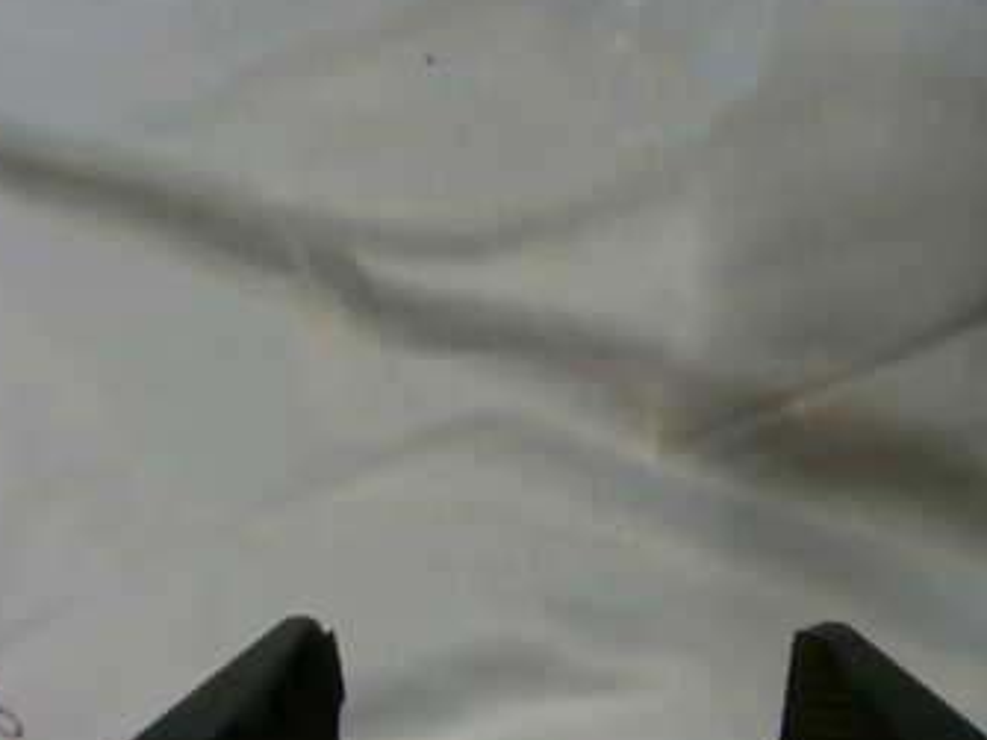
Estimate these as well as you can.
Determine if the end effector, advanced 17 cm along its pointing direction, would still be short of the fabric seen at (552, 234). Nope
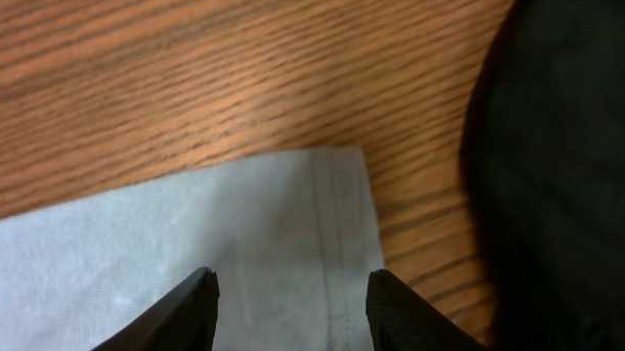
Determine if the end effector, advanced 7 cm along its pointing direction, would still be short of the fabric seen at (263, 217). Nope
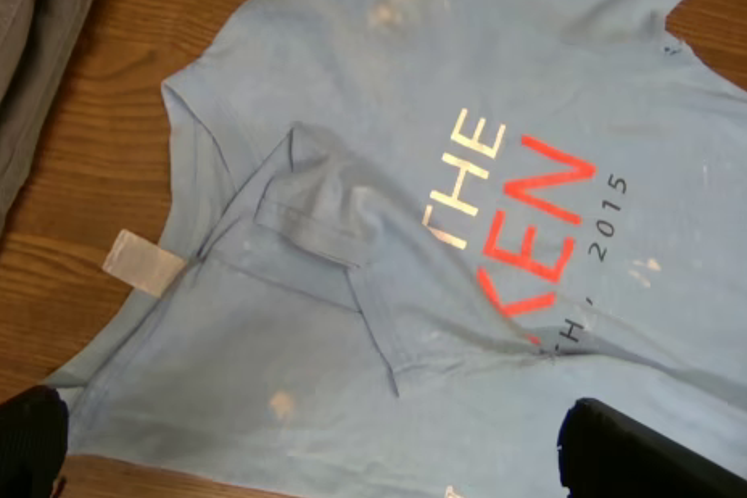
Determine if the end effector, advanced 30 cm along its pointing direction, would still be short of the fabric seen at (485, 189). Nope
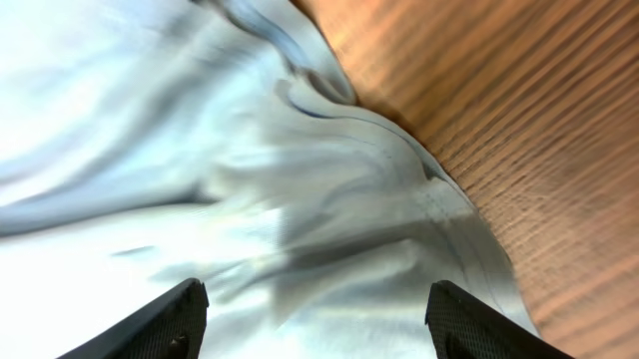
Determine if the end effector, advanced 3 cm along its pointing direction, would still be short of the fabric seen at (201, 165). Yep
